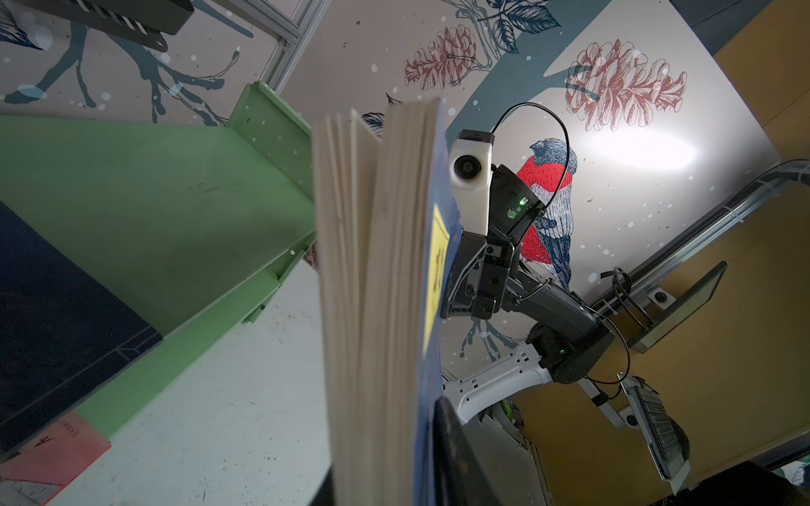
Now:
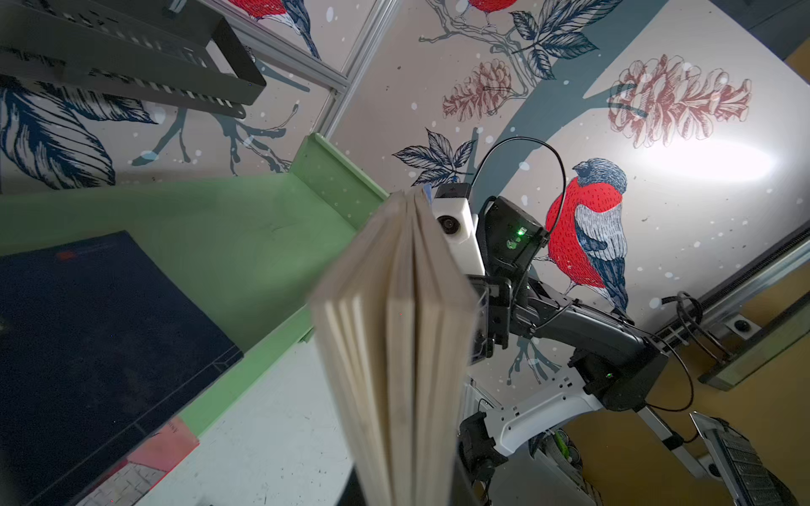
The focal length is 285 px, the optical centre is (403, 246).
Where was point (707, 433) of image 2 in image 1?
[630, 390]
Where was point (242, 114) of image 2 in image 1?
[162, 46]
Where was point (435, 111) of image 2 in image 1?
[396, 76]
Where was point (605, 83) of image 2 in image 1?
[564, 62]
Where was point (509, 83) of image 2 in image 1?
[473, 52]
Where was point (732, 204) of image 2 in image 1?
[662, 189]
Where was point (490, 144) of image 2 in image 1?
[452, 117]
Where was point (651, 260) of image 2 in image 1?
[593, 239]
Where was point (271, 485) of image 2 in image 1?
[210, 480]
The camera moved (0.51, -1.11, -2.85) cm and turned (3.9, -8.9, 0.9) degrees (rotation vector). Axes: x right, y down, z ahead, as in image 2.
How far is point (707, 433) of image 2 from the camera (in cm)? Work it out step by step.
Match in image 1: (630, 390)
Lens distortion: small, but non-square pixels can throw off triangulation
Depth by eye ≈ 52.5 cm
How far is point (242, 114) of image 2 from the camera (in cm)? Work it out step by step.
Match in image 1: (162, 46)
Lens distortion: small, but non-square pixels can throw off triangulation
Depth by eye ≈ 42.3 cm
